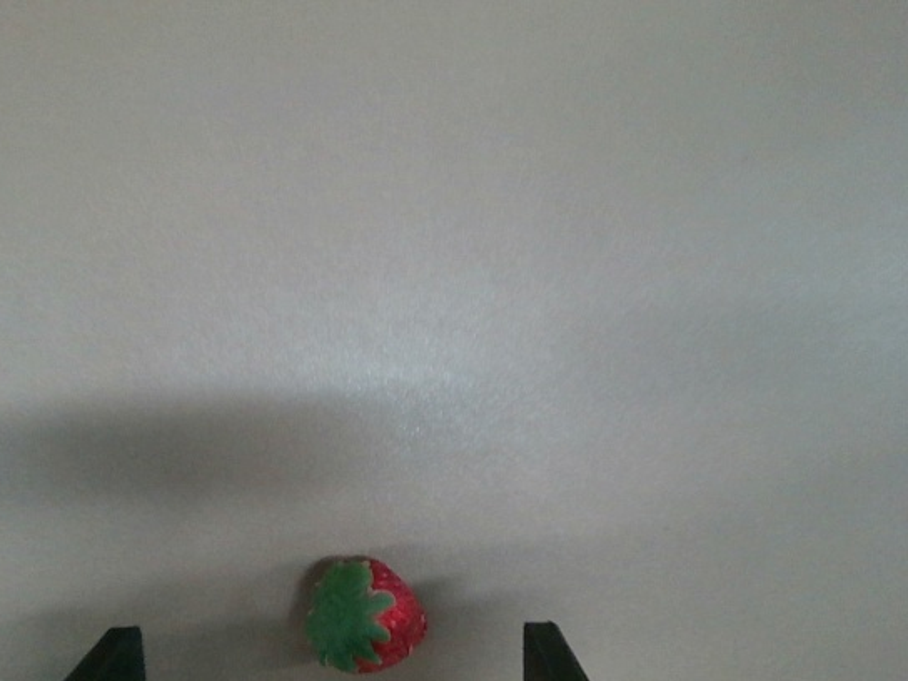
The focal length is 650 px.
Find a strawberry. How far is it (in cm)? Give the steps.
Pixel: (364, 618)
Opposite edges: (335, 562), (387, 667)
Size in the image = √((387 - 335)² + (667 - 562)²) = 117 px
Actual size ≈ 3.2 cm
Distance from the camera = focal length × actual size / size in the image = 650 × 3.2 / 117 = 17.8 cm
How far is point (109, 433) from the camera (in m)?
0.192
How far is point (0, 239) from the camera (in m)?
0.190
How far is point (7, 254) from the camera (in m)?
0.190
